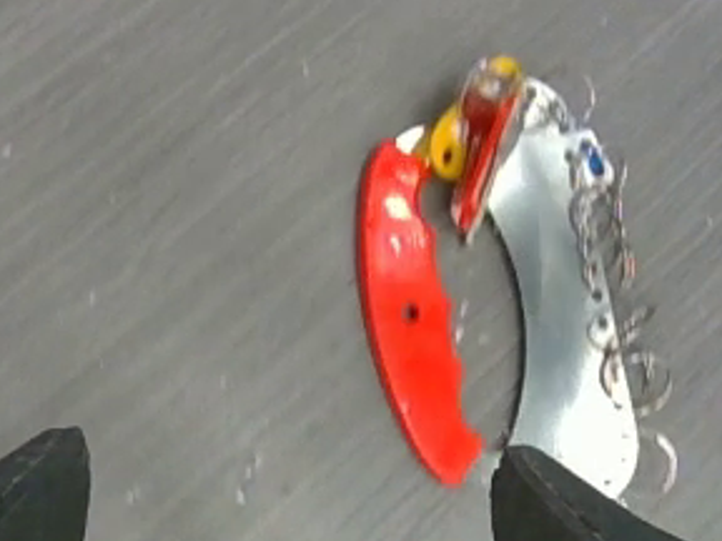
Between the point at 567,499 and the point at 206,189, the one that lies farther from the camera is the point at 206,189.
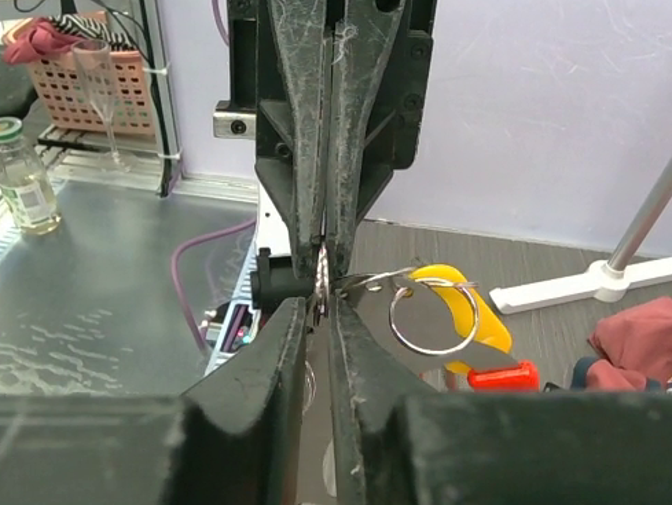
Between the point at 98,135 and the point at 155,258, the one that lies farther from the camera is the point at 98,135.
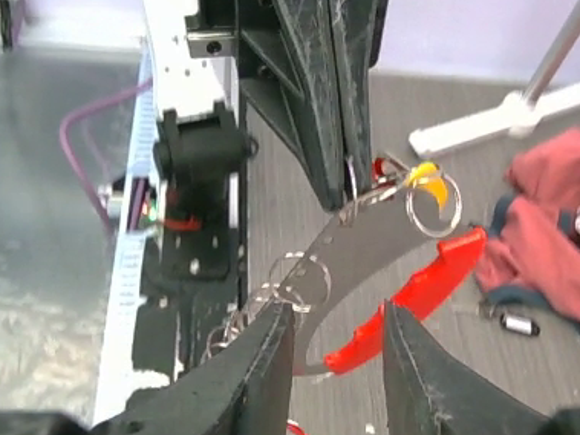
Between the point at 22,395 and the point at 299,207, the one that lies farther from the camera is the point at 299,207.
